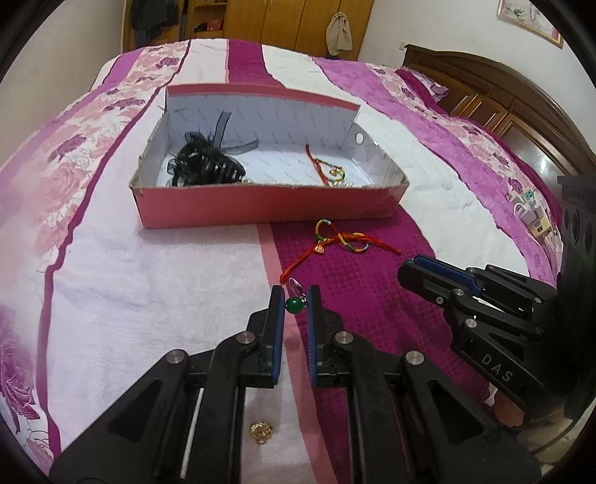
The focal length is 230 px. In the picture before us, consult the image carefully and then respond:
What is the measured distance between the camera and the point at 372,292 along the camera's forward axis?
178 mm

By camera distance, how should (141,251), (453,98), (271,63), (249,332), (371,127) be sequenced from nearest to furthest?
(249,332), (141,251), (371,127), (271,63), (453,98)

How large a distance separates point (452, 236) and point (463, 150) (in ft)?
2.093

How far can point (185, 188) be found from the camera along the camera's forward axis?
15.0 cm

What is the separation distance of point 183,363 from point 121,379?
0.092 meters

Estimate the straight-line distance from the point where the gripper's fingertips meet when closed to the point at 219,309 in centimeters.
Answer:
5.4

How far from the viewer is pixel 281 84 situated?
0.627 metres

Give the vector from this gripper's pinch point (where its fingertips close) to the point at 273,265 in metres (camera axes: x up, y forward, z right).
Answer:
(0.013, 0.046, -0.015)

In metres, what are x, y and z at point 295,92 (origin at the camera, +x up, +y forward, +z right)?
(0.188, 0.256, 0.002)

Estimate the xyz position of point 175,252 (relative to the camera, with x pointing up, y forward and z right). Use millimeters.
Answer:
(-12, 163, -94)

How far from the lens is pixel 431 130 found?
0.659 m

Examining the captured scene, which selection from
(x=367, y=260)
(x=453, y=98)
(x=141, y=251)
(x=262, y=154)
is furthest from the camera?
(x=453, y=98)

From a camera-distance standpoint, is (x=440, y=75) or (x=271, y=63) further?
(x=440, y=75)

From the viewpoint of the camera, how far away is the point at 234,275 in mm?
164

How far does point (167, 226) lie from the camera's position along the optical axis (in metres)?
0.173

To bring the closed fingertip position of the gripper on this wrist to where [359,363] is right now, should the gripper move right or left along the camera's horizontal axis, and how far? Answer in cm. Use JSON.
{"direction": "right", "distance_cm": 2.1}

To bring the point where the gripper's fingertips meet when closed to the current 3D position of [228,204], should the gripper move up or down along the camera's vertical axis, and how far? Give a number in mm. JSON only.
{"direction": "up", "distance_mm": 61}

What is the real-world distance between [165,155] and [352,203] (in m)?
0.232

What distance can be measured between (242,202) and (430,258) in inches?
5.94

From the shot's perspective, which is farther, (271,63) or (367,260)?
(271,63)

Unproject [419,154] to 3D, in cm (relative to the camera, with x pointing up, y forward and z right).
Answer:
(17.7, 41.4, 26.7)

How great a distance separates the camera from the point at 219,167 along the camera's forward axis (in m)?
0.195

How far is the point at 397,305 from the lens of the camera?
6.80 inches

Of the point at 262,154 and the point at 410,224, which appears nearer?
the point at 410,224

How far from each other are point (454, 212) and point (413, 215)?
10.7 cm

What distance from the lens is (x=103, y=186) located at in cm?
18.6

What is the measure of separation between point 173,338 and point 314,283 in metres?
0.110
